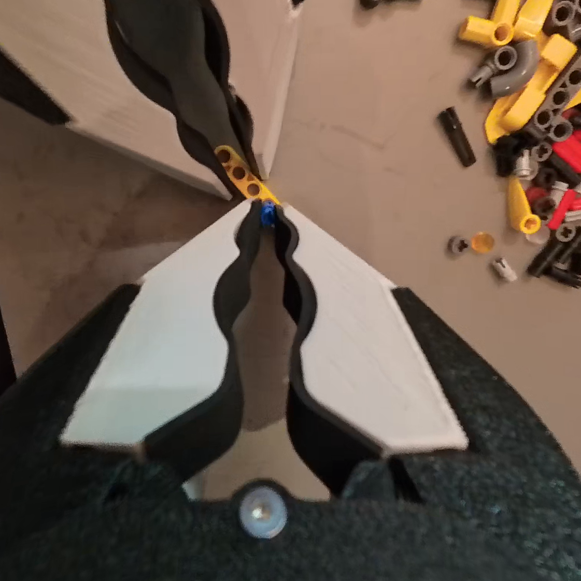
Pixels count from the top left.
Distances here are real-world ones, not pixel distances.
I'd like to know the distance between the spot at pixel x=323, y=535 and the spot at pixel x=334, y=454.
0.023m
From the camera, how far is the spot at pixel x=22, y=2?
0.071m
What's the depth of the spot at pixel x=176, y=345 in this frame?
0.081m
